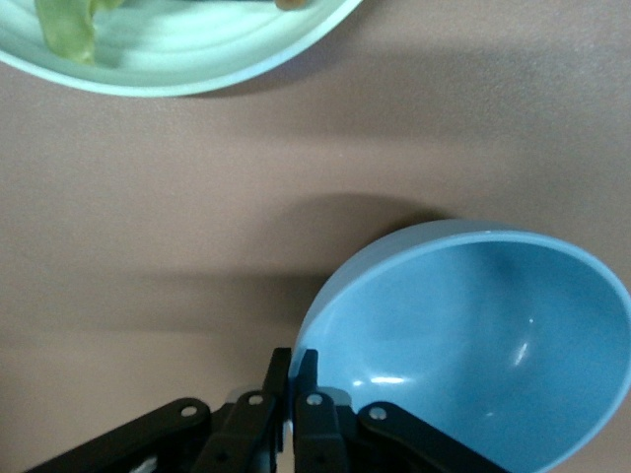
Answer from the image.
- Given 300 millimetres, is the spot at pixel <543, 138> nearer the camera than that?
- yes
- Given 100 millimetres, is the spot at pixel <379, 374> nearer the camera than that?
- no
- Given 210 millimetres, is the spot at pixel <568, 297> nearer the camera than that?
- yes
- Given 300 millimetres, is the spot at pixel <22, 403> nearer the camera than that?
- yes
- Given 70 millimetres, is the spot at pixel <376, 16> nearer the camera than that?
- no
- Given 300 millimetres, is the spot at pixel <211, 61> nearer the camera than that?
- yes
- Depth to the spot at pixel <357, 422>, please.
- 112 millimetres
